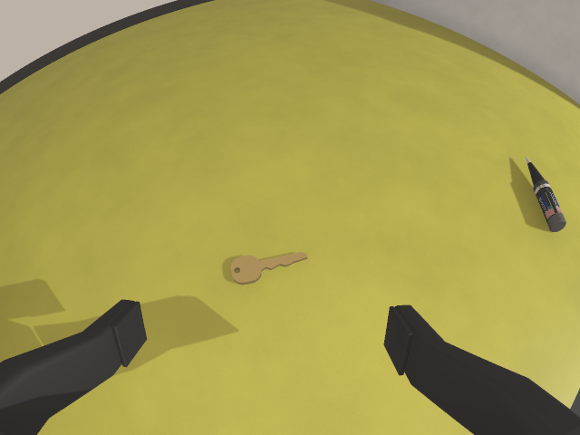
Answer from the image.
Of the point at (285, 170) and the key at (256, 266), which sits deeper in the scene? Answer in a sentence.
The point at (285, 170) is further.
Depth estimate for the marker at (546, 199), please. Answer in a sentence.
The camera is 201 mm from the marker at (546, 199).
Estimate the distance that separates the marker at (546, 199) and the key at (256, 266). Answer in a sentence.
It comes to 248 mm.
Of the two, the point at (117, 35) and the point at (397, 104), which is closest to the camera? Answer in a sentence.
It's the point at (397, 104).
